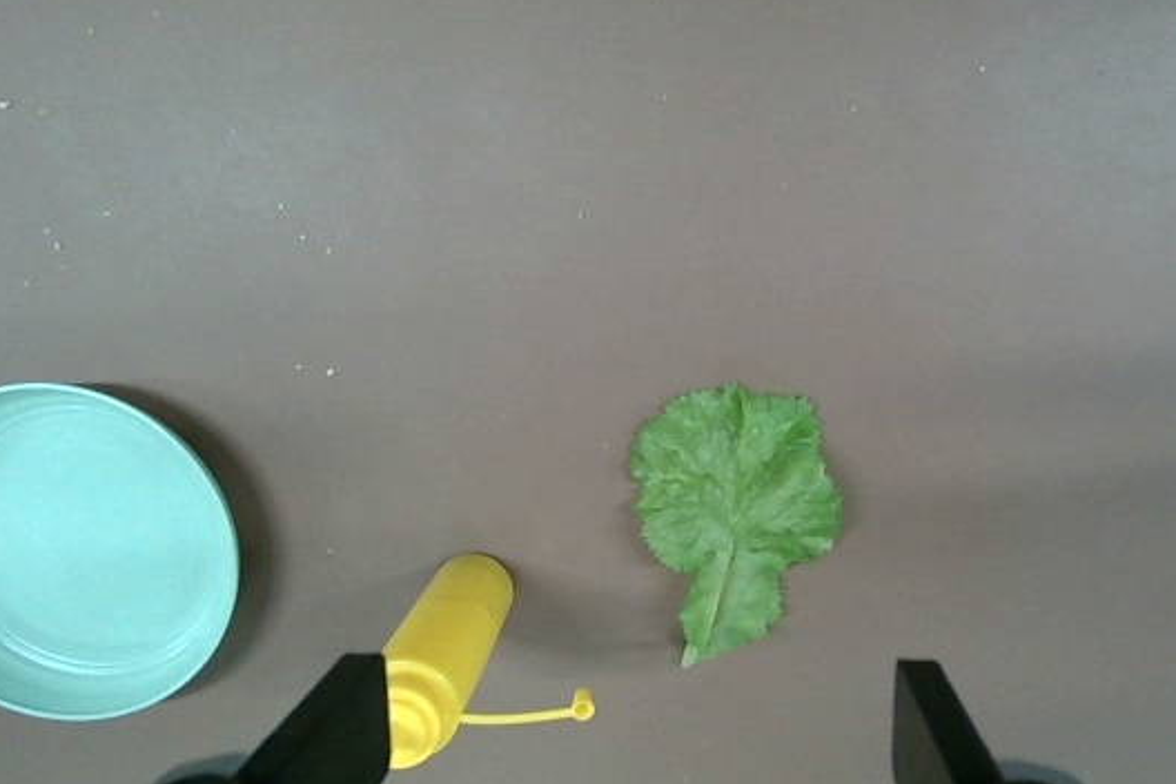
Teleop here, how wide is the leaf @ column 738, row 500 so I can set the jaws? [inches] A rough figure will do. About 4 inches, judging by the image.
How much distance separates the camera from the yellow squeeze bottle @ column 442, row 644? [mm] I'd say 404 millimetres.
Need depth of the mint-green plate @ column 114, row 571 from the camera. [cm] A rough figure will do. Somewhere near 50 centimetres.
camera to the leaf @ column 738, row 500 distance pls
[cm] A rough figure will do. Approximately 50 centimetres.
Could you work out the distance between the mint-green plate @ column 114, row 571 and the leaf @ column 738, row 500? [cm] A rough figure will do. I'd say 37 centimetres.
